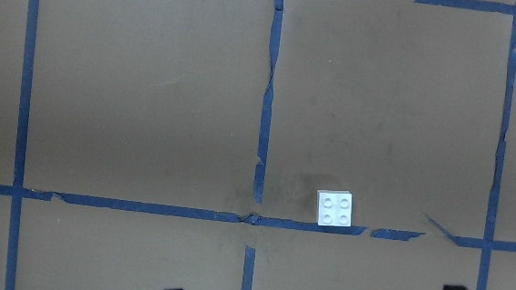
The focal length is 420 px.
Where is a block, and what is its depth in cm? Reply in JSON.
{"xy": [335, 204], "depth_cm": 40.6}
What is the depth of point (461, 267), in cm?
43.2
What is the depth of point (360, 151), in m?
0.425
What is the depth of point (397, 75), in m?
0.422
